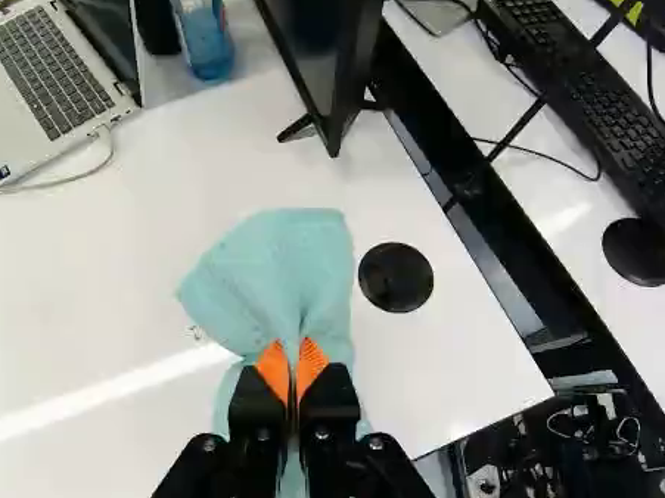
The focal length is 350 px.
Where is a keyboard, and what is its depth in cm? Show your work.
Location: (47, 71)
Endpoints: (17, 90), (76, 53)
Apparent size = sqrt((76 - 17)^2 + (90 - 53)^2) = 70 px
True size ≈ 10.2 cm
Depth = focal length * true size / apparent size = 350 * 10.2 / 70 = 51.0 cm
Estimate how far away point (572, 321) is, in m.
0.426
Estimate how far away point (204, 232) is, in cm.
44.9
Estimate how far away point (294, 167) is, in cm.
47.7
